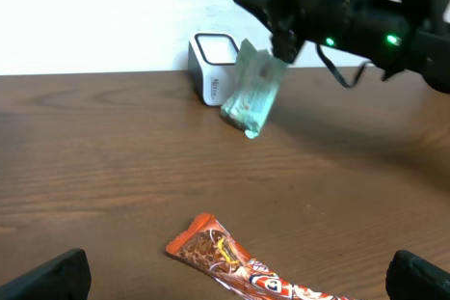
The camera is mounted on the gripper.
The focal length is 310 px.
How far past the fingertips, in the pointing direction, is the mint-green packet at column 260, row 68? 15.2 in
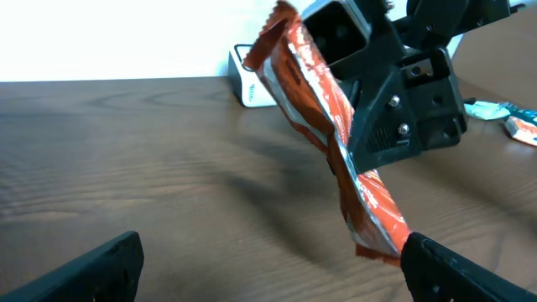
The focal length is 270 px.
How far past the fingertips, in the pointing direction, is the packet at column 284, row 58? 3.4 in
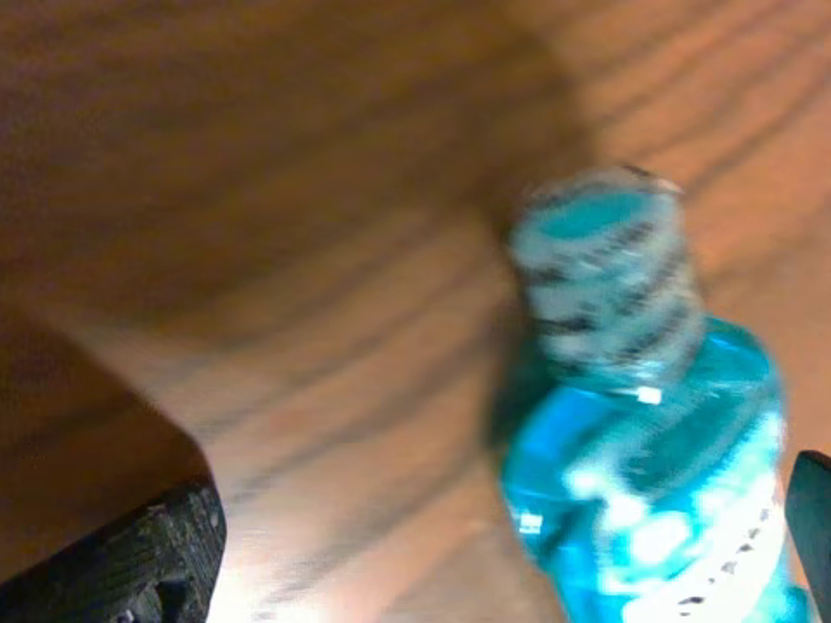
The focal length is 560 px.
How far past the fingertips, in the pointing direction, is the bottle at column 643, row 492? 0.6 in
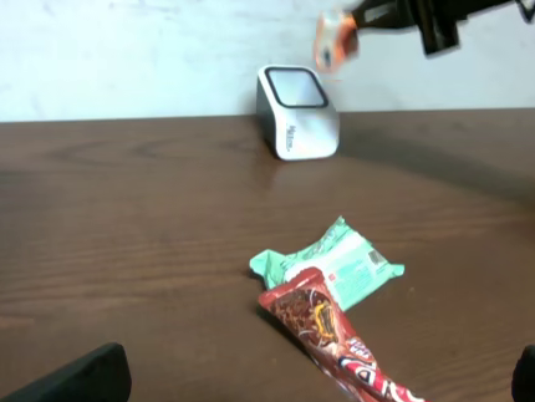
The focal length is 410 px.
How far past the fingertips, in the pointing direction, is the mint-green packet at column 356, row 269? 8.6 in
